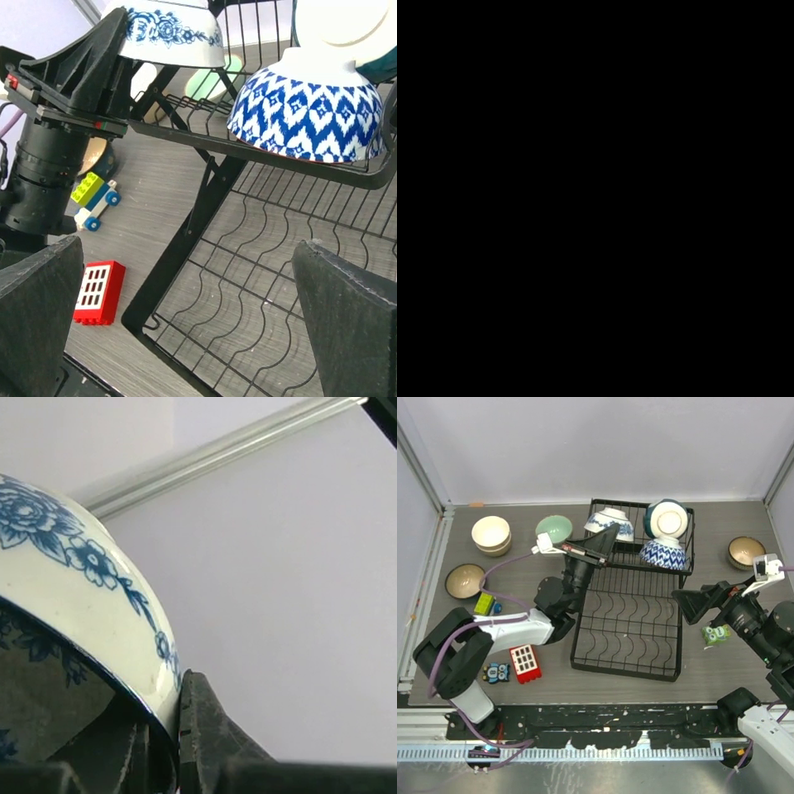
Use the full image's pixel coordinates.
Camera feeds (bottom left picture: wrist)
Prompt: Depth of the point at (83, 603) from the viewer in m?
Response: 0.099

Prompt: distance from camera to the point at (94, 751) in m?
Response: 0.086

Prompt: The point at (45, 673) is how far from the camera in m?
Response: 0.174

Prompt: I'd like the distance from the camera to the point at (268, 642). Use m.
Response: 0.762

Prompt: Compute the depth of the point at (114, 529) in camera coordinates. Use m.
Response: 0.815

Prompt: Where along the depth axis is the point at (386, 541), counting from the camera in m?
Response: 0.828

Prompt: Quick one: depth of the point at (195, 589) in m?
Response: 0.786

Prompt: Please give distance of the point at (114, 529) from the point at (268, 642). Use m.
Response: 0.286

